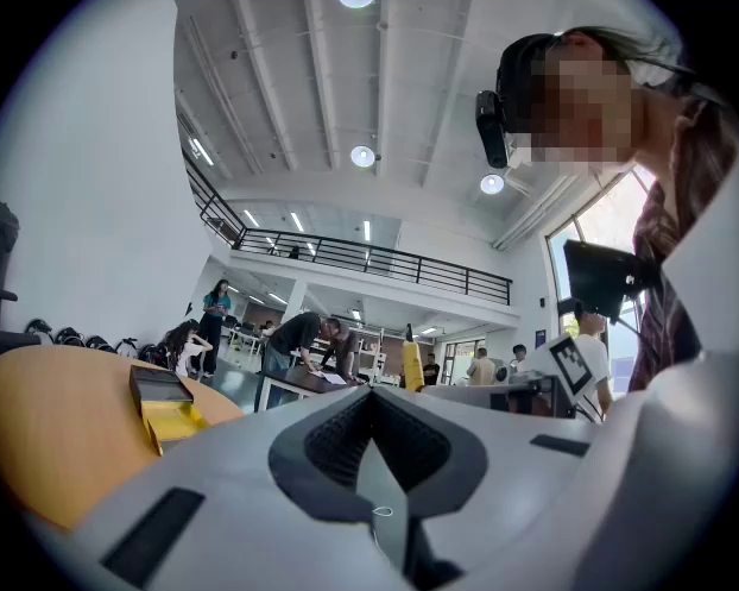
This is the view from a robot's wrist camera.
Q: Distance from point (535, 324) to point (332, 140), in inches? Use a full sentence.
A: Taking depth into account, point (332, 140) and point (535, 324) are 286.0 inches apart.
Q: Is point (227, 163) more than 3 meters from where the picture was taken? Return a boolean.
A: True
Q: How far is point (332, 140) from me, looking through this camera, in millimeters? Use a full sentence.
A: In this image, the depth of point (332, 140) is roughly 4198 millimeters.
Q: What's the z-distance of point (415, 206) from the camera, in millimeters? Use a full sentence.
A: Point (415, 206) sits 5191 millimeters from the camera.
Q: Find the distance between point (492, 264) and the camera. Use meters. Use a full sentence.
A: From the lens, point (492, 264) is about 4.905 meters away.
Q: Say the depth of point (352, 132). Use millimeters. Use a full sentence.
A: The z-distance from the camera to point (352, 132) is 4046 millimeters.
